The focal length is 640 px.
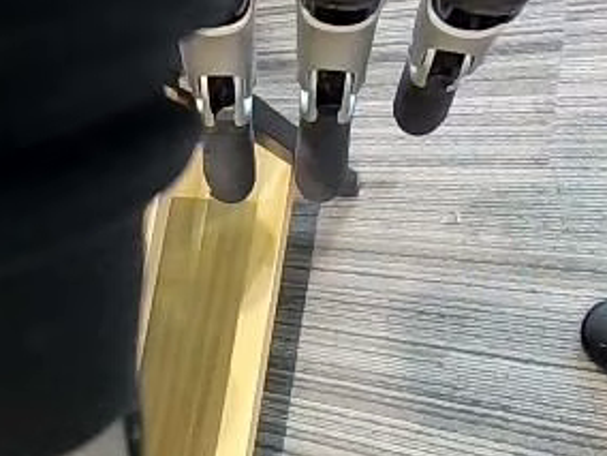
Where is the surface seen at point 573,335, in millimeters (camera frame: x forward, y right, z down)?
(542, 223, 88)

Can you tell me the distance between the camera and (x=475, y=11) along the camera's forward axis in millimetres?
110

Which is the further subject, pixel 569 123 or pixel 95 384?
pixel 569 123

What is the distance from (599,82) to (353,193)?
0.798 ft

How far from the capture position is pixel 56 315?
55 millimetres

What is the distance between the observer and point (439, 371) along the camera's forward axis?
0.59m

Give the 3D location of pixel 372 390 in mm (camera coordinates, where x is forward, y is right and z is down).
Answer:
(612, 65, 152)

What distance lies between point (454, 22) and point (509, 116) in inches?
19.93

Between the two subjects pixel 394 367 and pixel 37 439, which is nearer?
pixel 37 439

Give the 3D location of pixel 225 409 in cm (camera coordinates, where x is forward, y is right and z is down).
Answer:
(56.6, -6.8, 15.8)

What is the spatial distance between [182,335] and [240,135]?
0.46 m

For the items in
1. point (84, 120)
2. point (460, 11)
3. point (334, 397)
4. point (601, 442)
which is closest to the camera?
point (84, 120)

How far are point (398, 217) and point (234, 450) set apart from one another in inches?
10.33

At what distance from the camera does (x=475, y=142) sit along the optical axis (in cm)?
60.4

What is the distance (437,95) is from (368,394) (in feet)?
1.63

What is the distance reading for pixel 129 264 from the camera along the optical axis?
61 millimetres

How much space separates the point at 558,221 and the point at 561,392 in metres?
0.14

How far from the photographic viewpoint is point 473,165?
0.60 meters

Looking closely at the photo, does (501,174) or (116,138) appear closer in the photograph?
(116,138)

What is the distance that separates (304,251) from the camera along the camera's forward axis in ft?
2.19

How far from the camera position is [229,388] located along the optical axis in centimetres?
56.8

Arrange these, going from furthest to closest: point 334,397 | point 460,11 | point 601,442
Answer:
point 334,397, point 601,442, point 460,11

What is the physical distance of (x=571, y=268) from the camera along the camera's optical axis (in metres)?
0.55
